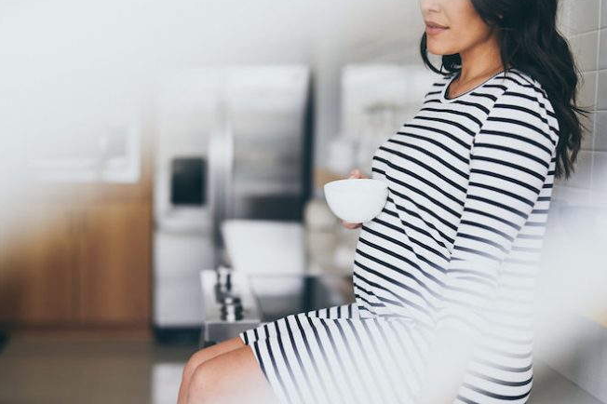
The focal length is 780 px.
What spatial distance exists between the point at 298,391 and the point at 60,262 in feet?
11.8

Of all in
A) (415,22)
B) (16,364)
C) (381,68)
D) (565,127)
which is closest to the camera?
(565,127)

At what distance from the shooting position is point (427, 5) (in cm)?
120

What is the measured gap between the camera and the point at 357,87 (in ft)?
12.5

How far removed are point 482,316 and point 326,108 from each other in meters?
3.69

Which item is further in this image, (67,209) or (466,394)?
(67,209)

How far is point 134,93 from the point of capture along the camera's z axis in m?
4.61

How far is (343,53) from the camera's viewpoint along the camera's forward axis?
423cm

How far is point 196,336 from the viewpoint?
15.1 ft

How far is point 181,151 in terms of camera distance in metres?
4.52

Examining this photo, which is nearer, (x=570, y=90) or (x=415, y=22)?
(x=570, y=90)

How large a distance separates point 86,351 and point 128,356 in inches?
10.2

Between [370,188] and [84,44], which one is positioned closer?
[370,188]

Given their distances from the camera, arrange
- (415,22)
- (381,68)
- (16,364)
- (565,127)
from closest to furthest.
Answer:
1. (565,127)
2. (415,22)
3. (381,68)
4. (16,364)

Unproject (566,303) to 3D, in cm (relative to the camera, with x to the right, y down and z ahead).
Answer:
(50, 19, 149)

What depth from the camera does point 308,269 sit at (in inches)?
101

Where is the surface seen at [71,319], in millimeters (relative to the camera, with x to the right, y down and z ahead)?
(-1345, 682, 4527)

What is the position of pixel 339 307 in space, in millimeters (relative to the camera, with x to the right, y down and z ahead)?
(64, 188, 1393)

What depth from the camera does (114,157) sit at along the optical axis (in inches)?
182

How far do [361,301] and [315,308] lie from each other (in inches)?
32.7

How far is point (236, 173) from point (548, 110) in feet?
11.6

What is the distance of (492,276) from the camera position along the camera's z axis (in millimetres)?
1052

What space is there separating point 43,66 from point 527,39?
3974 mm
